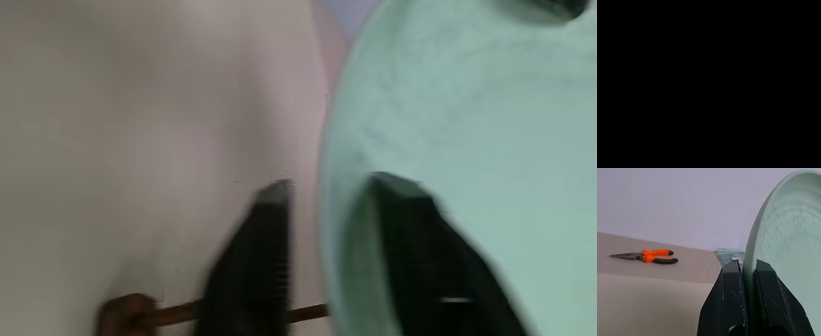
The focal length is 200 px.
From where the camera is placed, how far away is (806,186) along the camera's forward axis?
0.491 feet

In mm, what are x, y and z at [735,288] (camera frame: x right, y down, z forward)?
(10, 13, 69)

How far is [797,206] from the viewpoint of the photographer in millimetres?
148

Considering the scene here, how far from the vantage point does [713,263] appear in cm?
61.3

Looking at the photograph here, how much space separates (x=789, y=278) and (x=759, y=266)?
66 millimetres

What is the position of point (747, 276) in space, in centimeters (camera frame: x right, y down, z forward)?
(1.6, 1.0, 8.0)

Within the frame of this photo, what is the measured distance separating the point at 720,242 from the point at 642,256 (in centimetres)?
28.6

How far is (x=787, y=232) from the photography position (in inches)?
5.49

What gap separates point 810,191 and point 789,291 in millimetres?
121

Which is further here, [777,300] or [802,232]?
[802,232]

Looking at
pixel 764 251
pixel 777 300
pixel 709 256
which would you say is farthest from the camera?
pixel 709 256

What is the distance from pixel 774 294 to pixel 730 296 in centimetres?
1.6

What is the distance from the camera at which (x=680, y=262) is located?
1.815 feet

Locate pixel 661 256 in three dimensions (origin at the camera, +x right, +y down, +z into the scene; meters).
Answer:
(-0.126, 0.011, 0.533)

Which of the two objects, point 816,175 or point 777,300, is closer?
point 777,300

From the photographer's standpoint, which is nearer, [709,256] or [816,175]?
[816,175]

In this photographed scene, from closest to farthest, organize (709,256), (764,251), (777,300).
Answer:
1. (777,300)
2. (764,251)
3. (709,256)

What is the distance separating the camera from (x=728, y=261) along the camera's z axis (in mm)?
632

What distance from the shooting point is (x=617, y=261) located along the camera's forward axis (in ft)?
1.54

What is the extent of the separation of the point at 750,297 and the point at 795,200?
0.10 m

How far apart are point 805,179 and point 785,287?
11.4cm

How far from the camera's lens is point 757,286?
7.2 cm

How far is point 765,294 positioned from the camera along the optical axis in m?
0.07
